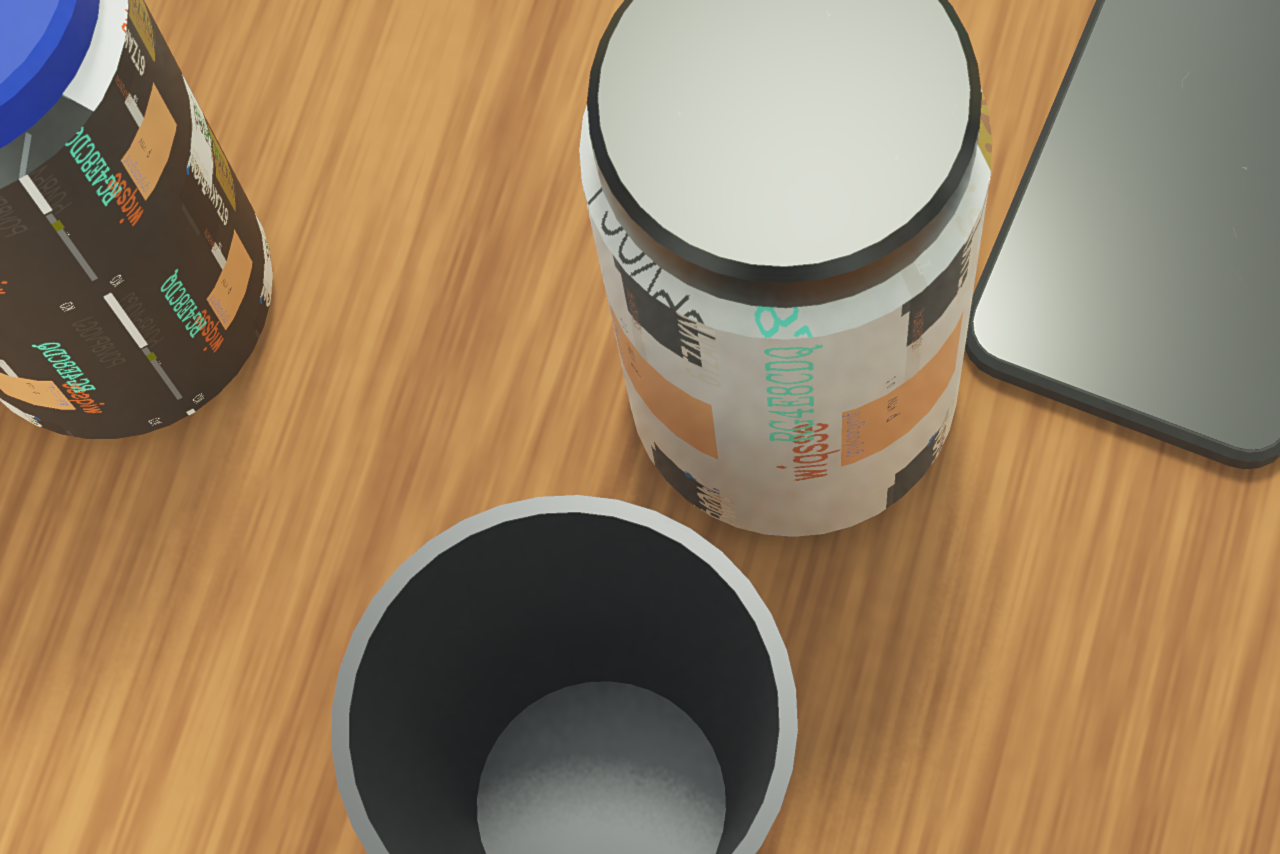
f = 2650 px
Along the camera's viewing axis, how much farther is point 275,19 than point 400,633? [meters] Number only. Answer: 0.121
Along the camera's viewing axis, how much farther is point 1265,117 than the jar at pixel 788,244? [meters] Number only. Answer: 0.145
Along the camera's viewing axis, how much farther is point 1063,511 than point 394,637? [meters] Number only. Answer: 0.076
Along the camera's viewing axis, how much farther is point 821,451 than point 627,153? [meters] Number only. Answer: 0.067
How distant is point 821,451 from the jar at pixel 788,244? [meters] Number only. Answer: 0.081
